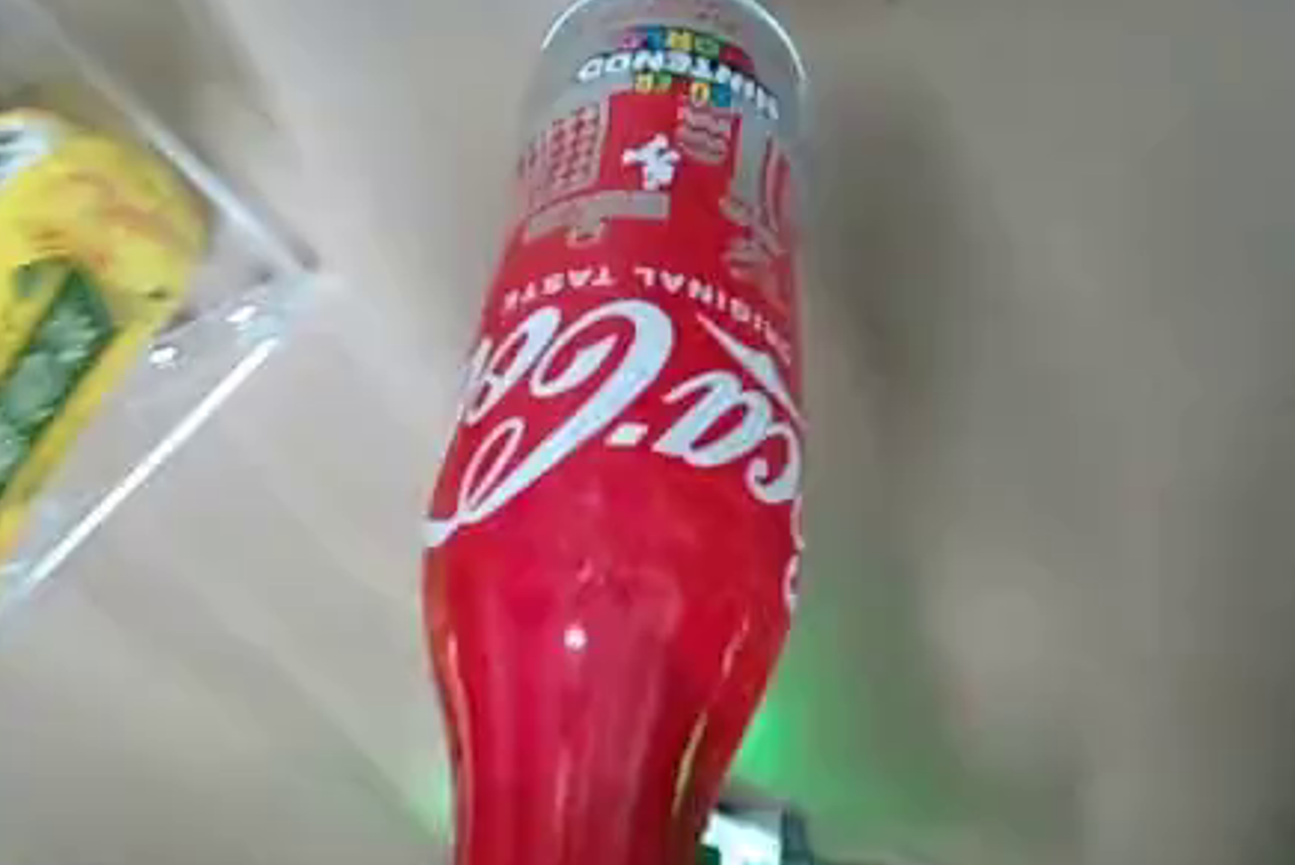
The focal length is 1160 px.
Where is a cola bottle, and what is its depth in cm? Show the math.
Position in the image: (616, 545)
Edges: (424, 570), (790, 616)
Size in pixels = sqrt((790 - 424)**2 + (616 - 570)**2) = 369 px
True size ~ 4.7 cm
Distance from the camera = focal length * true size / size in pixels = 1160 * 4.7 / 369 = 14.8 cm
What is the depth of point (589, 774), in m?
0.127
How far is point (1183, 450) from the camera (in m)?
0.373
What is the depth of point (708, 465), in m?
0.144
